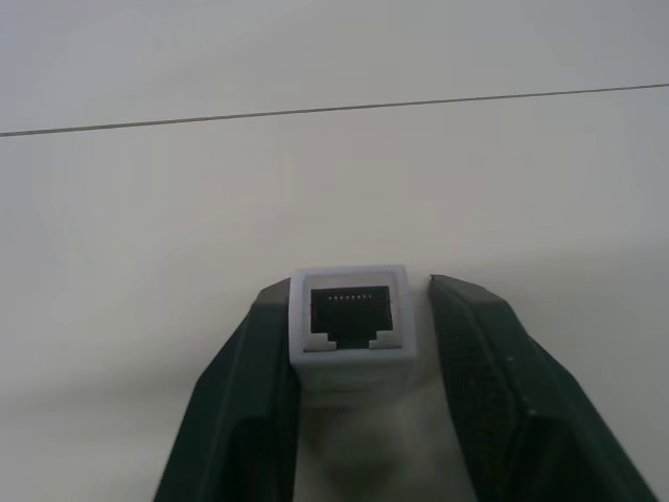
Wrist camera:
Input: Tell me how far it is between the point at column 362, row 428 and the white coupler seen at column 352, row 327. In cm, please.
Output: roughly 3.1cm
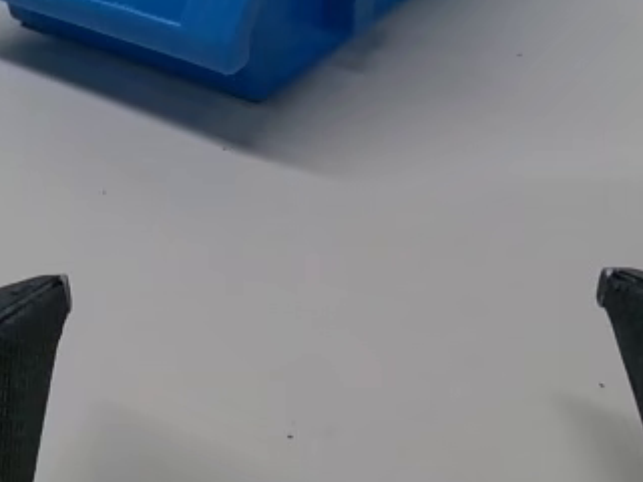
Input: Tell me how far it is between the point at column 499, row 404 and the point at column 213, row 65. In cm, please.
Output: roughly 9.2cm
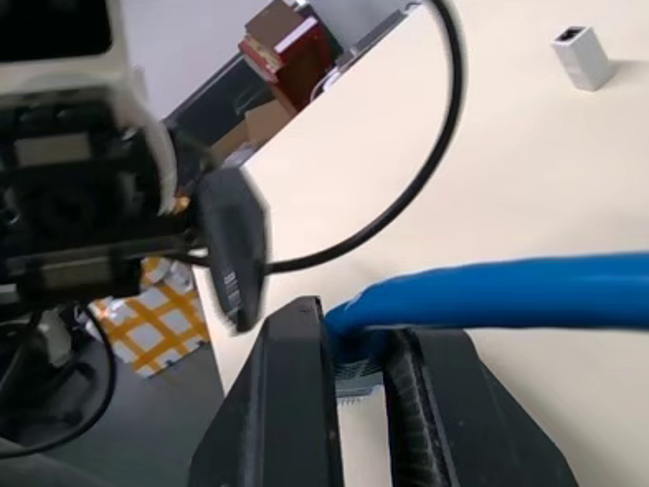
Input: Tell me how far it is between the point at column 608, row 448 and the point at column 90, row 88. In cm, please.
Output: roughly 20.2cm
